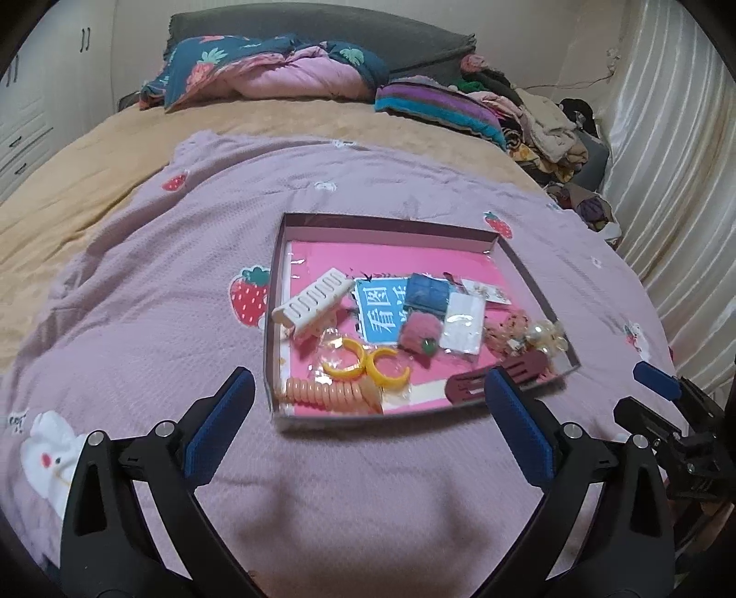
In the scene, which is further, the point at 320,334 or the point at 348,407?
the point at 320,334

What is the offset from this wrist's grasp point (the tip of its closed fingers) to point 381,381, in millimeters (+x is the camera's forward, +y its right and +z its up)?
(83, 11, -33)

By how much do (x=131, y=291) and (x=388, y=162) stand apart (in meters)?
0.514

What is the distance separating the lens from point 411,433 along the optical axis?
20.0 cm

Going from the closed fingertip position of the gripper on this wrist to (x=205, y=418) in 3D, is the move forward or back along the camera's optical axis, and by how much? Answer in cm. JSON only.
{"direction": "back", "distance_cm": 5.8}

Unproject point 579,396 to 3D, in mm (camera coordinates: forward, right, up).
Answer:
(247, 249, -121)

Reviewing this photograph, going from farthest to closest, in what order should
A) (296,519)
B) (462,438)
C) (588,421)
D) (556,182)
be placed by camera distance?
(556,182), (588,421), (462,438), (296,519)

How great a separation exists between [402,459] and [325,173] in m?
0.433

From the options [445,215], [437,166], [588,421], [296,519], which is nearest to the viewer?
[296,519]

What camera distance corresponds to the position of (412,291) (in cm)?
27.5

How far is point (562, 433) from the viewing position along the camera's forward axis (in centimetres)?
6.2

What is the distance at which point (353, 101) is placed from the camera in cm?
106.9

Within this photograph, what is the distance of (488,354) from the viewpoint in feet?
0.885

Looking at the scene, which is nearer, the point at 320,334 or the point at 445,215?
the point at 320,334

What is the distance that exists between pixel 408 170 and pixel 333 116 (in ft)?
1.514

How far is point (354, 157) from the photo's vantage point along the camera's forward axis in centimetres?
52.3

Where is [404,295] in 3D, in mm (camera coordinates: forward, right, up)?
(299, 39, -2)

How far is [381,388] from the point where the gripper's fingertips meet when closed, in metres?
0.091

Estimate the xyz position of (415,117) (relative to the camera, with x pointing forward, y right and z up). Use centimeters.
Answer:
(98.9, 19.5, 72.1)

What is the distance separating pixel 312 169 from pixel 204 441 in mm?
464

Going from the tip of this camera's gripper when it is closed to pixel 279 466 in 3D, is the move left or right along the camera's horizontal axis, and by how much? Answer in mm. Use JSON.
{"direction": "left", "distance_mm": 61}

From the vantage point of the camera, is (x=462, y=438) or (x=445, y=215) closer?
(x=462, y=438)

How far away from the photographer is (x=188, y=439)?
62 mm

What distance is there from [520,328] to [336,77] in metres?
1.187

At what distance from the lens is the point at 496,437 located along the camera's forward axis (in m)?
0.206

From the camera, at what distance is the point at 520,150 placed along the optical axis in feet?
4.495

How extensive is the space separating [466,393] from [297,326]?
0.502 feet
